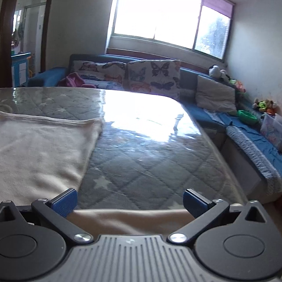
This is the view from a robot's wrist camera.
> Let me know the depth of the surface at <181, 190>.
0.217 metres.
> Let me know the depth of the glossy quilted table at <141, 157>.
0.265 metres.
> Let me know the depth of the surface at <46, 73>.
1.267 metres.
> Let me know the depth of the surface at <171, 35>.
2.317 metres.
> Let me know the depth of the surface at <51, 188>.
0.163 metres.
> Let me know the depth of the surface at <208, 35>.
2.320 metres.
